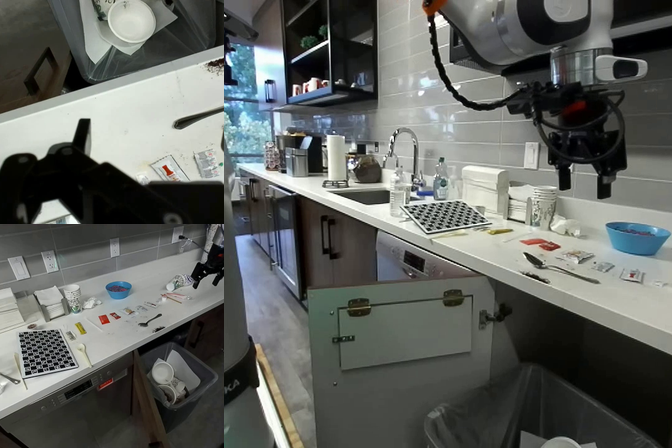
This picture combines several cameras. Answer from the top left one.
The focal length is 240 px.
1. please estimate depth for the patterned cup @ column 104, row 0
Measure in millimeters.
782mm
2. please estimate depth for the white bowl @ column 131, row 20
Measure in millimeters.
805mm
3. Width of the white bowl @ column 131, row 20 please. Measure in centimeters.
15cm
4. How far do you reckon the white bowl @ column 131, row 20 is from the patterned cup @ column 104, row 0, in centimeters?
11cm
